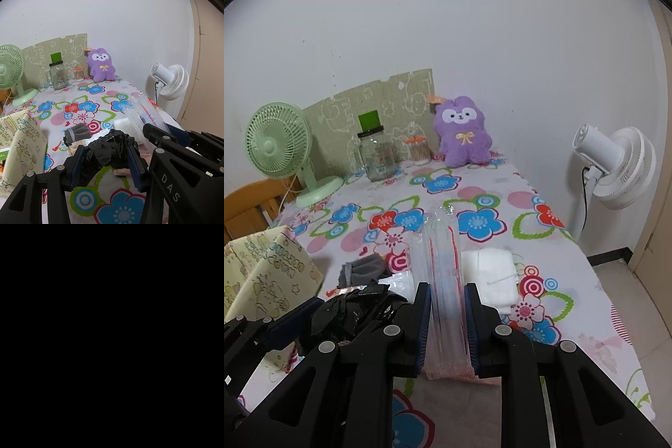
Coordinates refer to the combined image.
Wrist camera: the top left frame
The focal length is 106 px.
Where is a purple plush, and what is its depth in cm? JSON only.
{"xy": [100, 65], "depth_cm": 49.4}
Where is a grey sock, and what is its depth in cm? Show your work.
Location: (78, 132)
Opposite edges: (62, 139), (89, 128)
Apparent span = √((89 - 62)² + (139 - 128)²) = 29 px
True span ≈ 6.1 cm
Depth = focal length × true span / apparent span = 106 × 6.1 / 29 = 22.3 cm
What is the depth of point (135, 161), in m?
0.083
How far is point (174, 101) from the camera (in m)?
1.027
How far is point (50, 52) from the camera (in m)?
0.466
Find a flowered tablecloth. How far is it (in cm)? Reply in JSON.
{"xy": [86, 198], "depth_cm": 13.7}
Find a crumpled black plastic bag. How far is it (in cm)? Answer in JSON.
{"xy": [111, 152], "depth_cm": 10.3}
